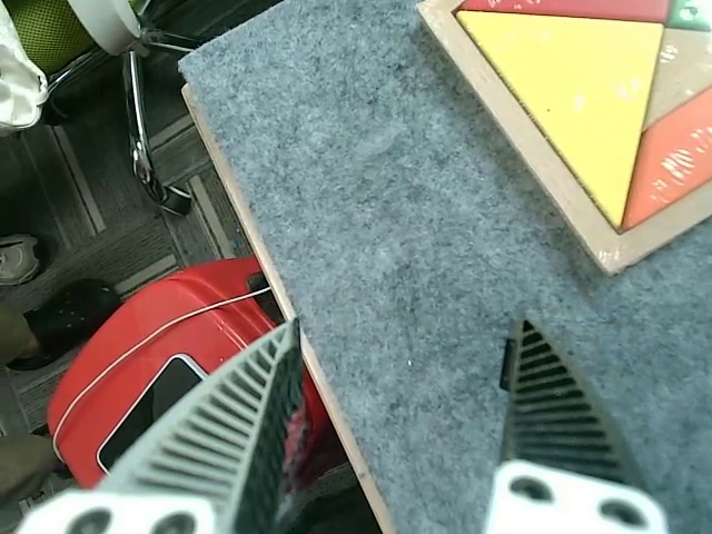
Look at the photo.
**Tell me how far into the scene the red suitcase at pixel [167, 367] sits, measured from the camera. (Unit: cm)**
47.9

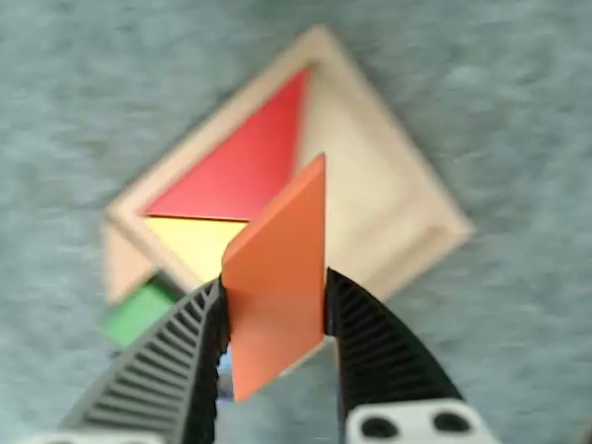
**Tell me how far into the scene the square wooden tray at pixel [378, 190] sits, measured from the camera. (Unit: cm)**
21.4

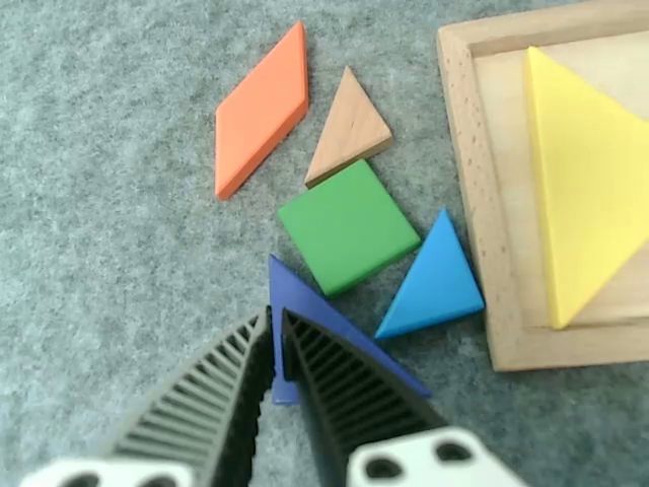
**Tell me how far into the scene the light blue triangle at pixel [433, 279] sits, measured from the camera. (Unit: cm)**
13.7

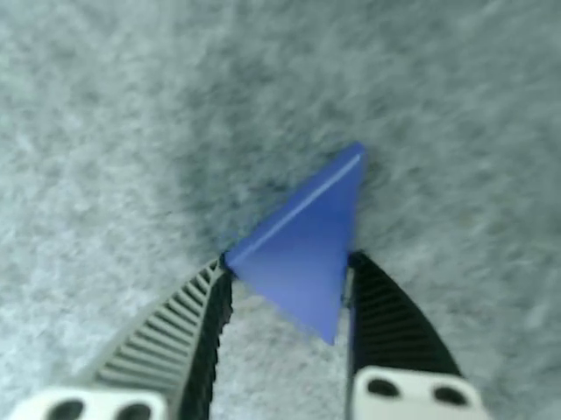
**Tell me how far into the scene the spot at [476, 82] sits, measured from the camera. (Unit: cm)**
9.7

